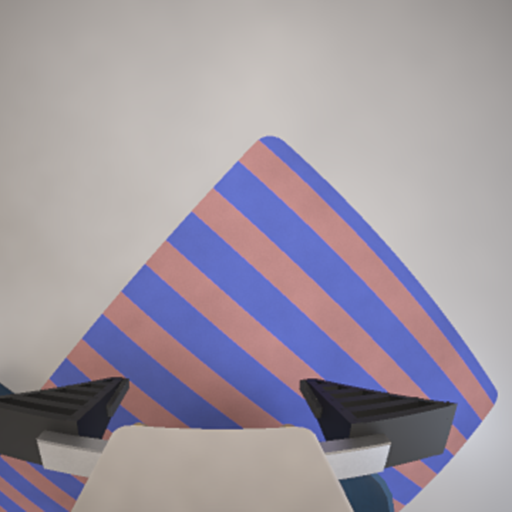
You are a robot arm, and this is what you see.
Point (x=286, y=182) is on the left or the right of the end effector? right
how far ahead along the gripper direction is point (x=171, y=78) 5.0 cm
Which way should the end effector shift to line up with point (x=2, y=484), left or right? left
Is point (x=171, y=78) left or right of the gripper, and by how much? left: 2.4 cm
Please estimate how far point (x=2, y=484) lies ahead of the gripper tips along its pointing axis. 4.2 cm
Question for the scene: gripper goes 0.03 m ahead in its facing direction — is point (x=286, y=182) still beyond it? yes
